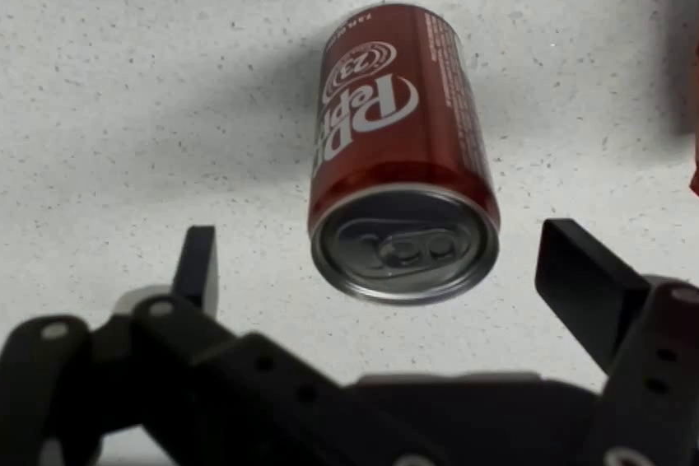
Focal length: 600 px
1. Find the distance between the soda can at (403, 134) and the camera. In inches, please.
about 6.8 in
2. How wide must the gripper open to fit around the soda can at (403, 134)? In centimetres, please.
about 5.1 cm
